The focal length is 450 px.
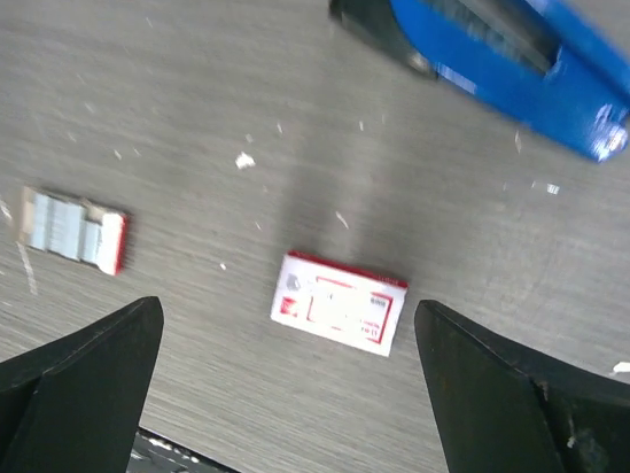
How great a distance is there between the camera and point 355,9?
211 mm

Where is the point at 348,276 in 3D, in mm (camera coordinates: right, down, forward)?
(18, 21, 242)

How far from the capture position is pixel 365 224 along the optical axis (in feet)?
0.812

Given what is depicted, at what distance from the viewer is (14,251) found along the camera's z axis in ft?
0.979

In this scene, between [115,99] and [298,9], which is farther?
[115,99]

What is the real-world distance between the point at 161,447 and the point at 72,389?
23.9 cm

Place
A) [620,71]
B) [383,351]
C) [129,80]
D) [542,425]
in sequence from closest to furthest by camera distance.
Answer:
[542,425]
[620,71]
[383,351]
[129,80]

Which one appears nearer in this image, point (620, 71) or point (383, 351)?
point (620, 71)

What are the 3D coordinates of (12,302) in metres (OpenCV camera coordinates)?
(-0.214, 0.046, 0.304)

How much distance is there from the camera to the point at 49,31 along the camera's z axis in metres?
0.273

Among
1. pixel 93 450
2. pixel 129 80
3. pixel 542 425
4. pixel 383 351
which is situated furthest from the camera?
pixel 129 80

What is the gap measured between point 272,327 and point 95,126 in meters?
0.165

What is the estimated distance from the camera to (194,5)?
252mm

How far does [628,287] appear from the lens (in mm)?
225

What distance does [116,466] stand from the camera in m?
0.110

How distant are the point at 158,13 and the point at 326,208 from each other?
0.147 m

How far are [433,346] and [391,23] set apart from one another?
0.486ft

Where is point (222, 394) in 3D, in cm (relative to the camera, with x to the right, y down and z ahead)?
(-5.9, 10.0, 27.8)

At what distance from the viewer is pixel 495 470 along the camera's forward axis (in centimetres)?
9.3

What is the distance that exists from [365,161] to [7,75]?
0.777 feet

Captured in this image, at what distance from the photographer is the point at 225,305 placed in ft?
0.888

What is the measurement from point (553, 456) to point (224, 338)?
223 millimetres

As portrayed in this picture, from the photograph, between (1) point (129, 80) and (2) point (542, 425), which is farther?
(1) point (129, 80)
